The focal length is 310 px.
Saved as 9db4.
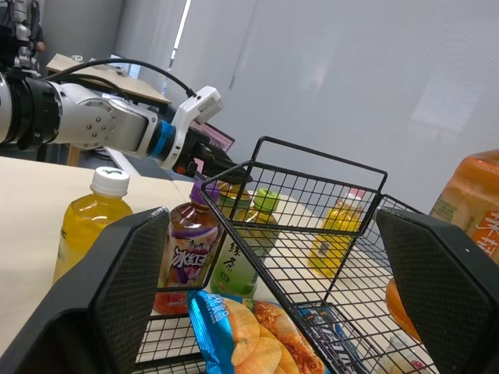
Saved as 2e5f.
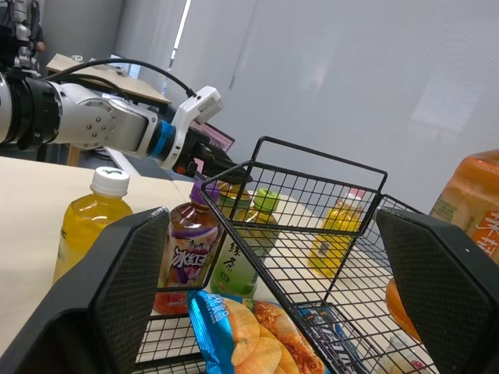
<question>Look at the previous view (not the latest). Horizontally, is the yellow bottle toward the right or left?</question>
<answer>left</answer>
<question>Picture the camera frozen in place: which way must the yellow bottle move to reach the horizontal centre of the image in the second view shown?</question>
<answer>right</answer>
